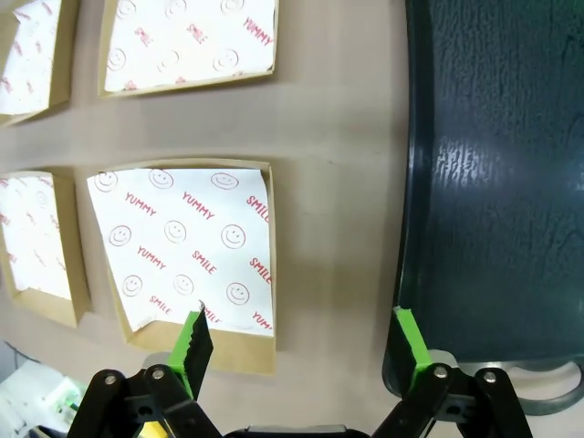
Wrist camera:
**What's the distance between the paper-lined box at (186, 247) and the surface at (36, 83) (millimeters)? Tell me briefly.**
I'd say 236 mm.

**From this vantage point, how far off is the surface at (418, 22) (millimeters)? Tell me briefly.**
Close to 156 mm.

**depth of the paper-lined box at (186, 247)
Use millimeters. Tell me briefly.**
Estimated at 241 mm.

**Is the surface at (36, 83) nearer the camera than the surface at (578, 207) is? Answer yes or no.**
no

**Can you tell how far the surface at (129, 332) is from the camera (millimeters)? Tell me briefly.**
251 mm from the camera.

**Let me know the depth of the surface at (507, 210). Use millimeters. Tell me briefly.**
That's 180 mm.

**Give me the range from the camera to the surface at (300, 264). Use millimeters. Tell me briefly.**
Depth: 225 mm.

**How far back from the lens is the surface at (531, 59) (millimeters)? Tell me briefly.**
154 mm.

